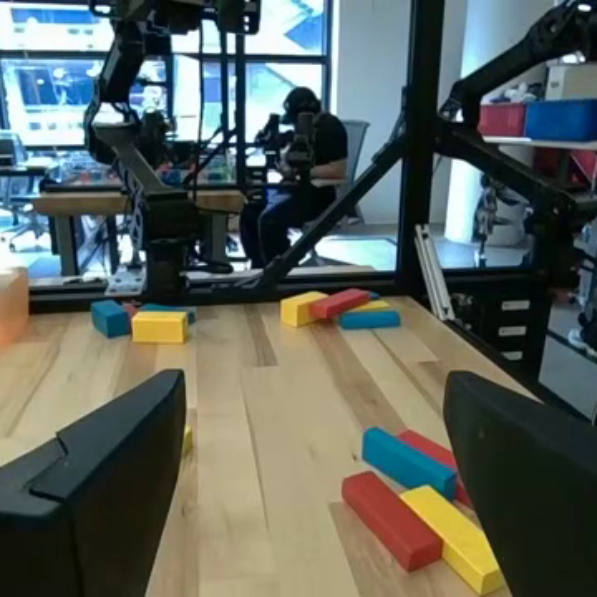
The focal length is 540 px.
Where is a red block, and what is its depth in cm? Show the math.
Position in the image: (392, 521)
Edges: (346, 477), (432, 563)
Size in the image = sqrt((432 - 346)^2 + (563 - 477)^2) = 122 px
Real size: about 7.5 cm
Distance = focal length * real size / size in the image = 540 * 7.5 / 122 = 33.2 cm
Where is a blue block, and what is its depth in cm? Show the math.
Position in the image: (403, 463)
Edges: (363, 441), (454, 493)
Size in the image = sqrt((454 - 363)^2 + (493 - 441)^2) = 105 px
Real size: about 7.4 cm
Distance = focal length * real size / size in the image = 540 * 7.4 / 105 = 38.1 cm
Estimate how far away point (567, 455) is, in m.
0.070
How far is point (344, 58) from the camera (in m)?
3.960
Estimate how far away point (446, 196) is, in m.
4.163
